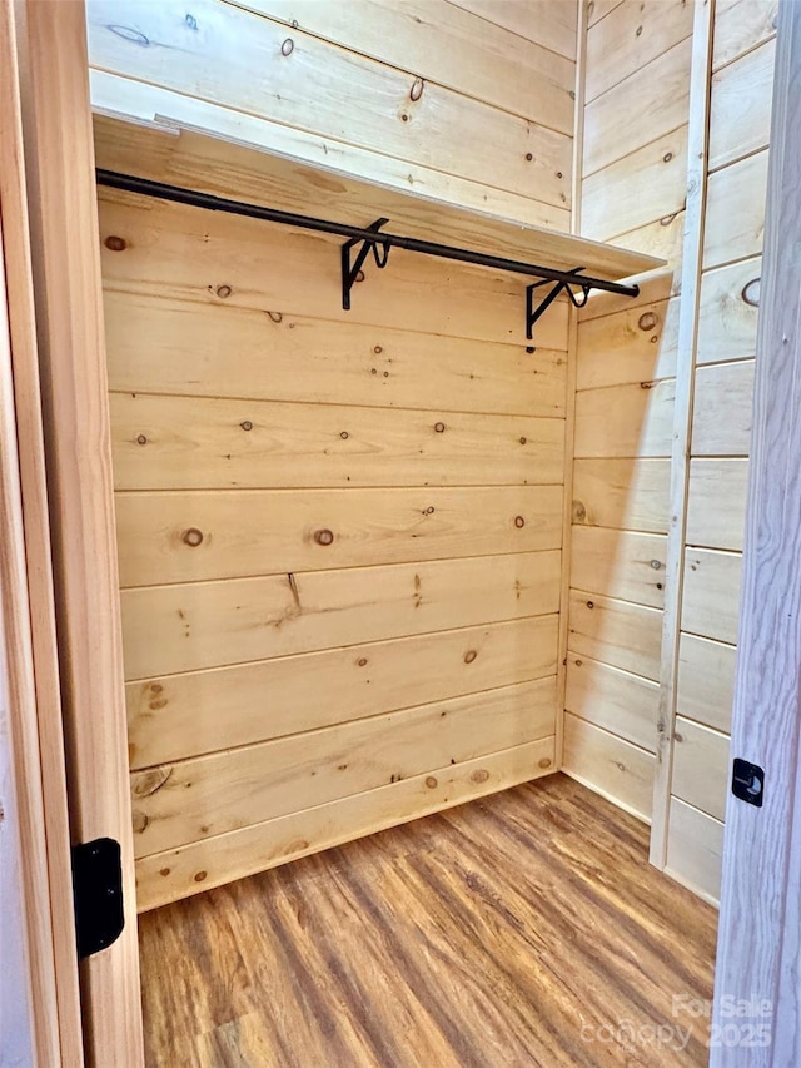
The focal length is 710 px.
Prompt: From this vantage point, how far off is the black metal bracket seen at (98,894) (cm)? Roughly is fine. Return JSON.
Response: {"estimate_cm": 61}

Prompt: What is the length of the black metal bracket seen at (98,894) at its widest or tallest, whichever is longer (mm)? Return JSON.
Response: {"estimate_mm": 99}

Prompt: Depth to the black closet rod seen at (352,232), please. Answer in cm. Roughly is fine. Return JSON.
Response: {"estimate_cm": 148}

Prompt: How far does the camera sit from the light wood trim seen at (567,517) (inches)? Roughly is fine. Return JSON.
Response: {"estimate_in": 80}

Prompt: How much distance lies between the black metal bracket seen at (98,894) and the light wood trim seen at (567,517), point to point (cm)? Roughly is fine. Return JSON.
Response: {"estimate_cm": 164}

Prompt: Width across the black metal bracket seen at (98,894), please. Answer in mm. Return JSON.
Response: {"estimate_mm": 42}

